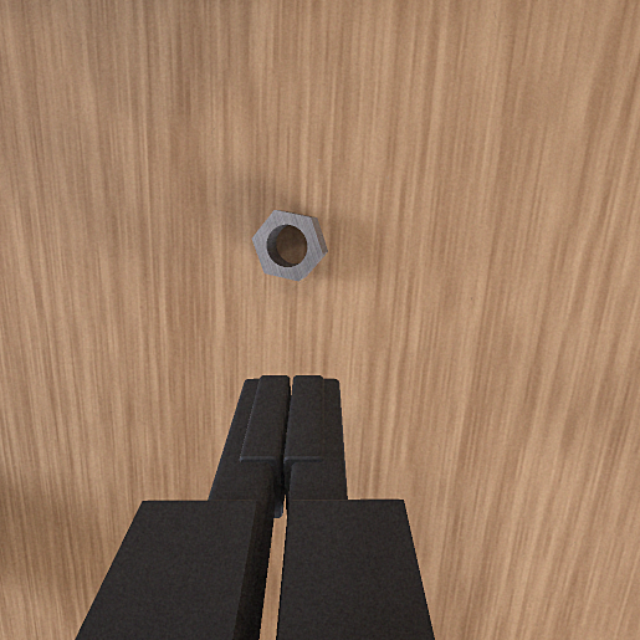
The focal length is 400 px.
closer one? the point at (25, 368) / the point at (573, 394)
The point at (573, 394).
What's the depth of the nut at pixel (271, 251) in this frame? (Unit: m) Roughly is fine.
0.16 m.
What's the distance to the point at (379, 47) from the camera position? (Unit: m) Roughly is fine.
0.15 m.
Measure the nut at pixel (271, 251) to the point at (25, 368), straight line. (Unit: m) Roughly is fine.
0.15 m.
